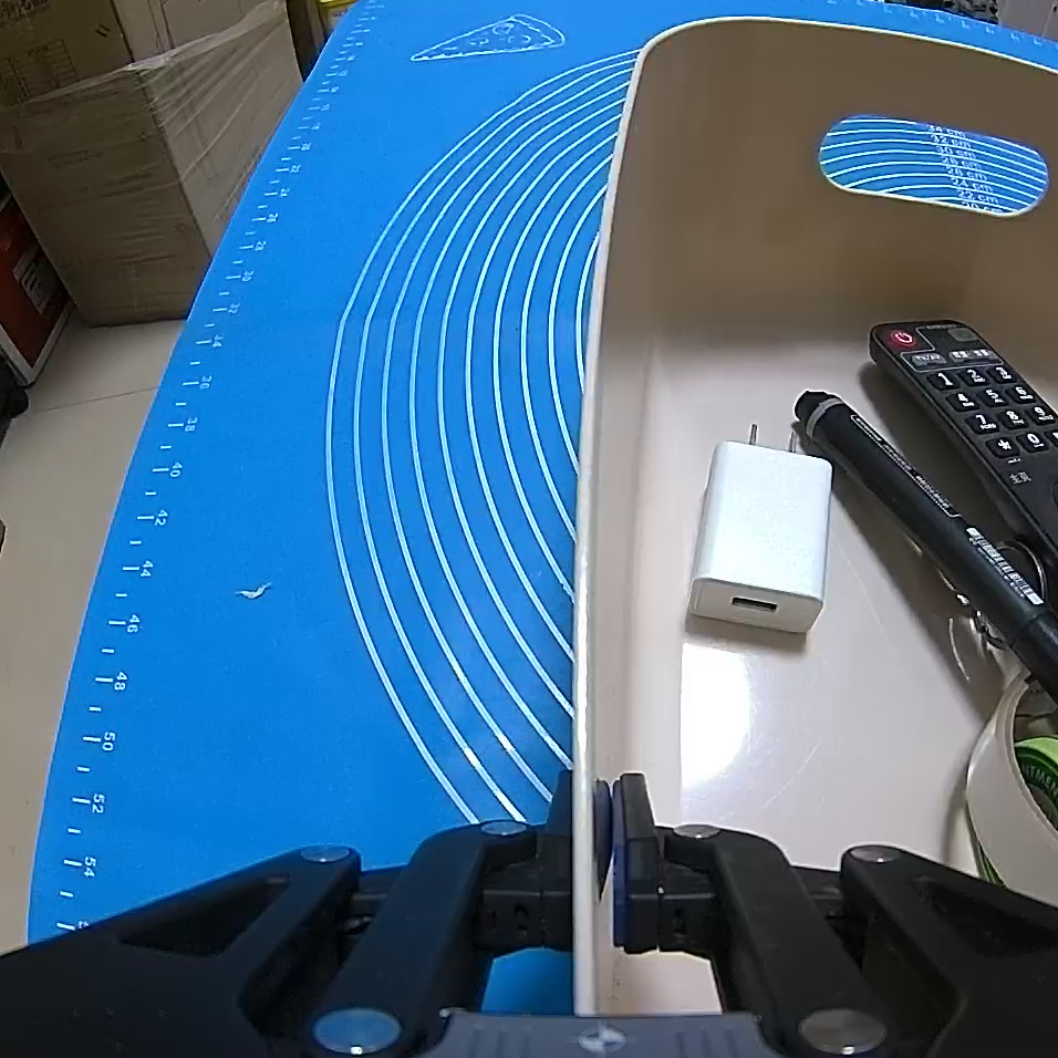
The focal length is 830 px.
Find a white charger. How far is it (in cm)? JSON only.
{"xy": [759, 533], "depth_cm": 22.2}
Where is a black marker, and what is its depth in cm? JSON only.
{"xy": [944, 533], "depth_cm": 22.4}
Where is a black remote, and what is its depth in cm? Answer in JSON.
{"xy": [1055, 500], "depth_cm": 21.8}
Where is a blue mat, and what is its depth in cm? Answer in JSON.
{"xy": [403, 403], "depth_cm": 27.2}
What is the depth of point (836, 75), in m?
0.204
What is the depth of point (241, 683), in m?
0.226
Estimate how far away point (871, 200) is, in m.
0.241
